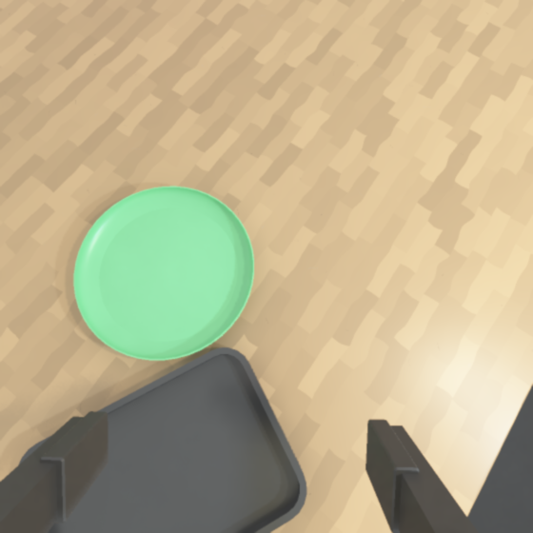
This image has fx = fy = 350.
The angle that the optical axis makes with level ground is 74 degrees.
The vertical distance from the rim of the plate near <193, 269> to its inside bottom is 1.4 cm.
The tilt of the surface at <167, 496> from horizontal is 0 degrees.
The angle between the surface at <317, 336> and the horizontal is 0 degrees.
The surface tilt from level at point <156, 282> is 0 degrees.
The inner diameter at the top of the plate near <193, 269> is 16.3 cm.
